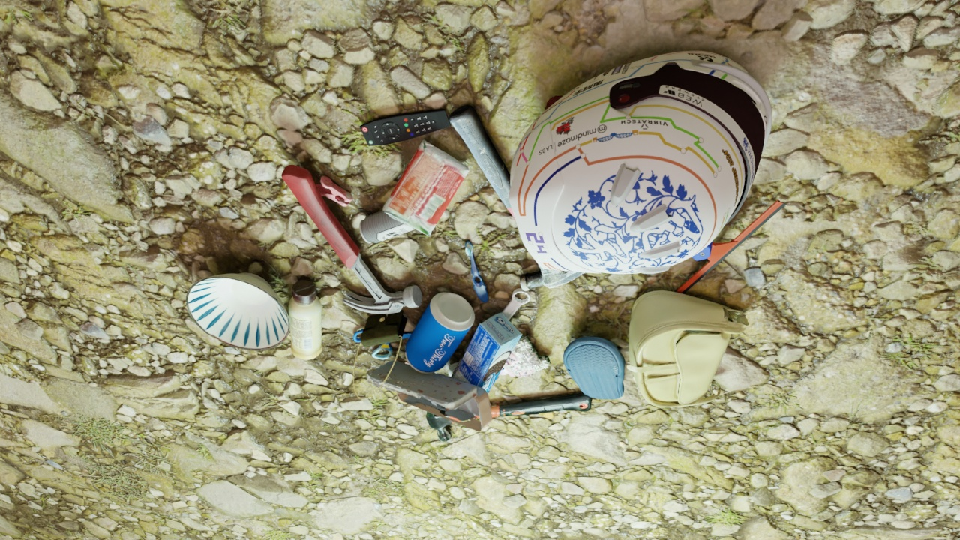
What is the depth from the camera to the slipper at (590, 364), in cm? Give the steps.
Edge pixels: (594, 336), (594, 398)
Physical size across the view ≈ 10.7 cm
Size in pixels = 398 - 336 = 62 px
Focal length ≈ 690 px
Depth = focal length * physical size / size in pixels = 690 * 10.7 / 62 = 119.1 cm
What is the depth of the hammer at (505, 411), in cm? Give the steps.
Edge pixels: (429, 424), (591, 397)
Physical size across the view ≈ 31.7 cm
Size in pixels = sqrt((591 - 429)^2 + (424 - 397)^2) = 164 px
Depth = focal length * physical size / size in pixels = 690 * 31.7 / 164 = 133.4 cm
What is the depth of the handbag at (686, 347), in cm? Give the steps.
Edge pixels: (628, 327), (744, 327)
Physical size across the view ≈ 19.0 cm
Size in pixels = 744 - 628 = 116 px
Depth = focal length * physical size / size in pixels = 690 * 19.0 / 116 = 113.0 cm
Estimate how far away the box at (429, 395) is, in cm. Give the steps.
Edge pixels: (368, 371), (491, 419)
Physical size across the view ≈ 23.2 cm
Size in pixels = sqrt((491 - 368)^2 + (419 - 371)^2) = 132 px
Depth = focal length * physical size / size in pixels = 690 * 23.2 / 132 = 121.3 cm
